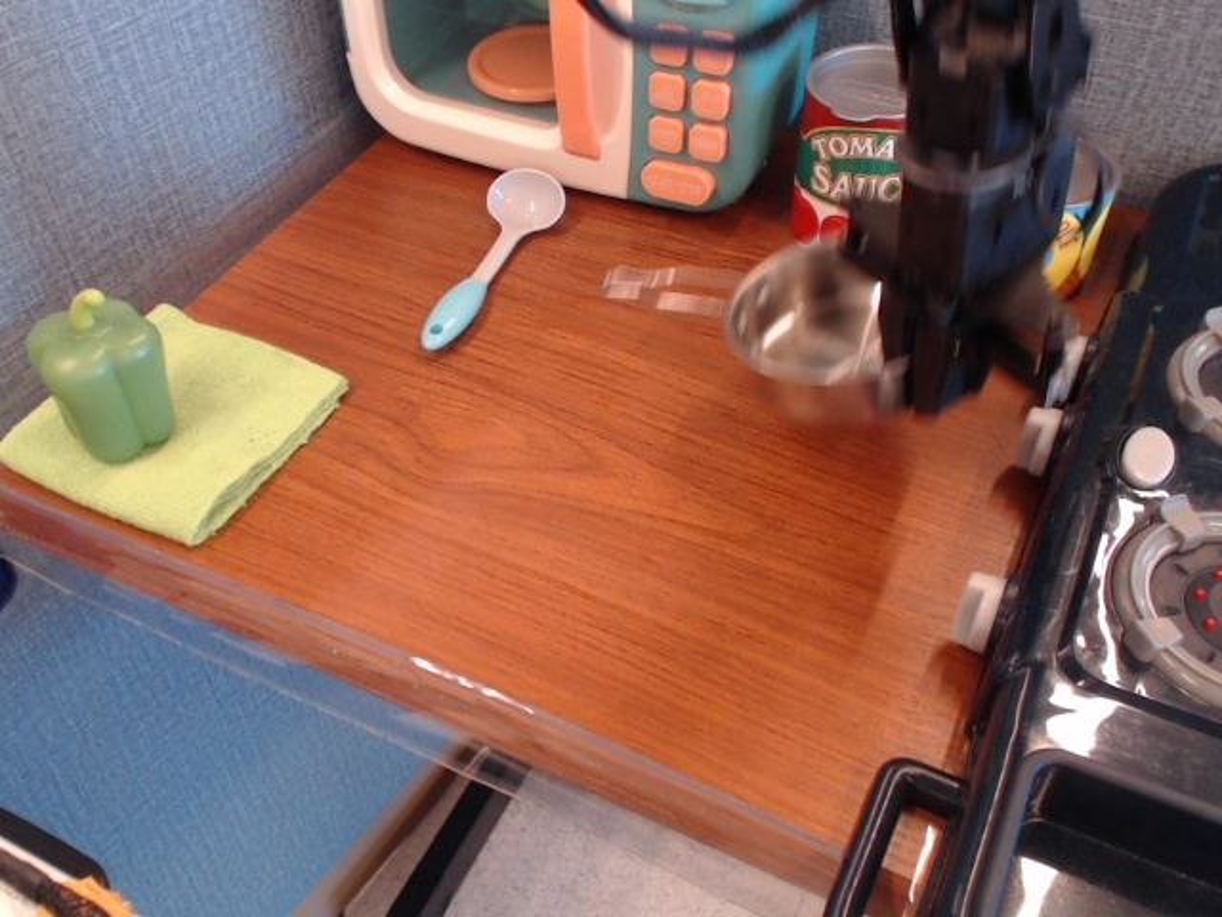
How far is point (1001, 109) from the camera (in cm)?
32.6
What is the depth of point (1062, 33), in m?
0.315
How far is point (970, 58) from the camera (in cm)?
32.2
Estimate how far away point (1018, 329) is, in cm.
36.3
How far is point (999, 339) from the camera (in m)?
0.384
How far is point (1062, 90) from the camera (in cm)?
33.4
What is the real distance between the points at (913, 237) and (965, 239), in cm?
2.3
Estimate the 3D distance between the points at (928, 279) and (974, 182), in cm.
4.7
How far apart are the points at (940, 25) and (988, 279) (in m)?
0.084
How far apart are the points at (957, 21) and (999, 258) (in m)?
0.079
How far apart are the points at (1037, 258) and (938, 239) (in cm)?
3.8
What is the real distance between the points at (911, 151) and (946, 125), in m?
0.016
